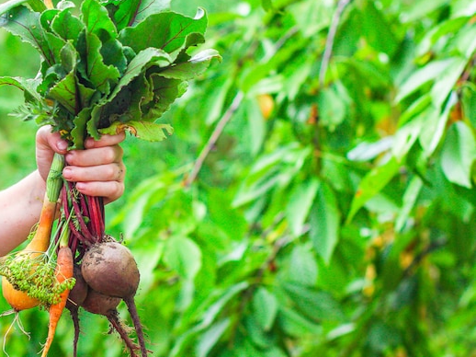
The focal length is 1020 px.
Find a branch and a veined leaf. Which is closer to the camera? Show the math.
Branch: at (214, 138), depth: about 188.7 cm
Veined leaf: at (165, 30), depth: about 121.6 cm
Compare the depths: 121.6 < 188.7
Closer: veined leaf
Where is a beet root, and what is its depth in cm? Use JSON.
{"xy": [110, 270], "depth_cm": 118.8}
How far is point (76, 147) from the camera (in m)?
1.22
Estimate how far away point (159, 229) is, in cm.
176.0
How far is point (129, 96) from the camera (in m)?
1.23
